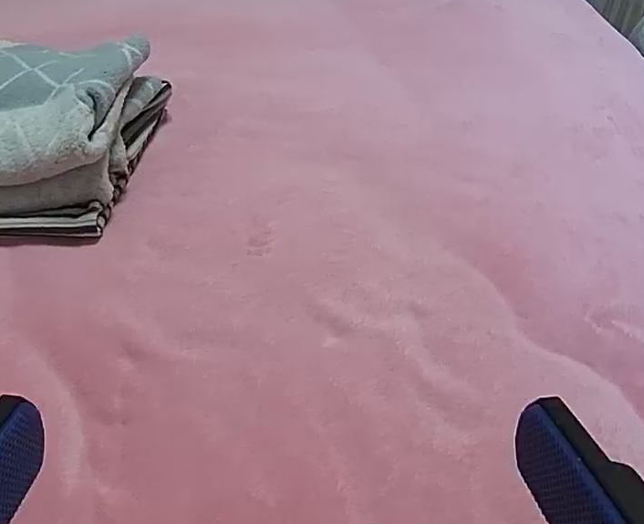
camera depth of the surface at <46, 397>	37.6 centimetres
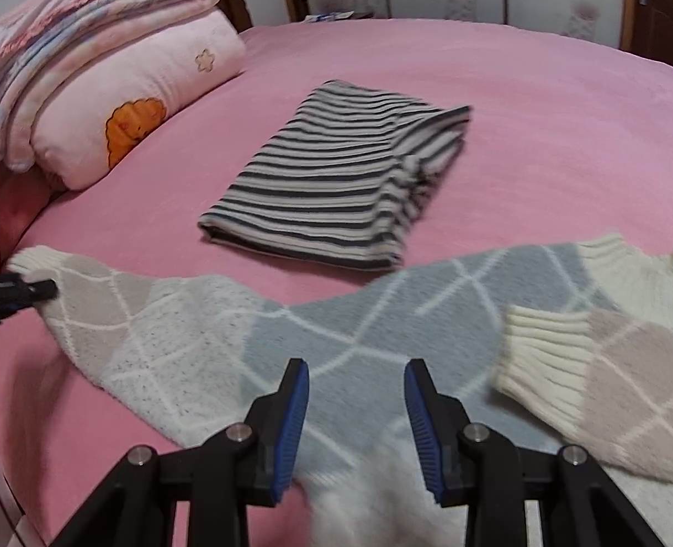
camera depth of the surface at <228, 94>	70.3 centimetres
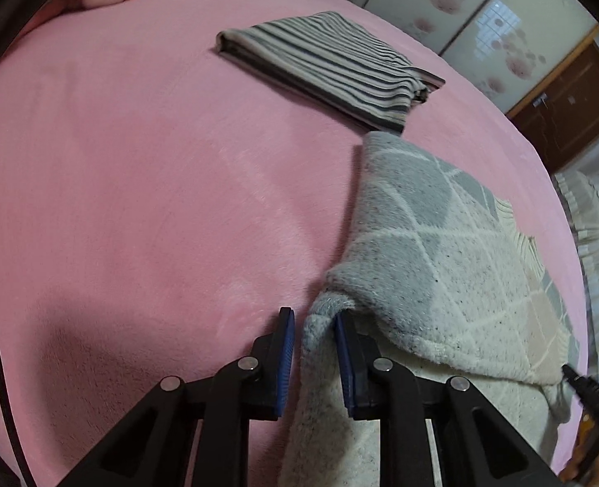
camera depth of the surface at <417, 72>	26.2 centimetres
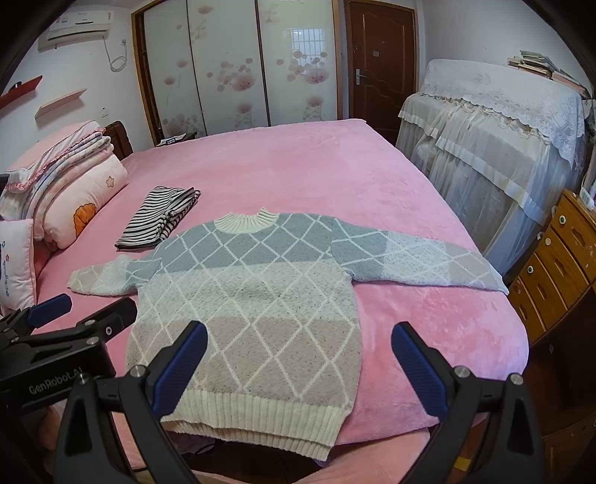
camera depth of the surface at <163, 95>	166.5 centimetres
